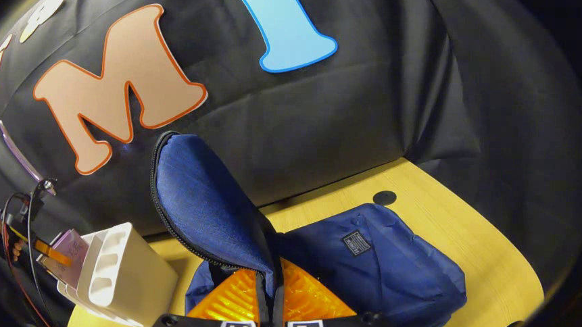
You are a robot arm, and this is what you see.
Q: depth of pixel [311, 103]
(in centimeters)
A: Depth: 49.6 cm.
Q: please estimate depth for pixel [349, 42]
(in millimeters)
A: Somewhere near 440 mm.
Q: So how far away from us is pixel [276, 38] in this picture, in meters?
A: Depth: 0.402 m.
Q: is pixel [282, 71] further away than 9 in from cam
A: Yes.
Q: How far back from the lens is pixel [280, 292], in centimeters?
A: I'd say 9.3 cm.
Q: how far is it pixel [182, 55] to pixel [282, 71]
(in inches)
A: About 8.4 in.
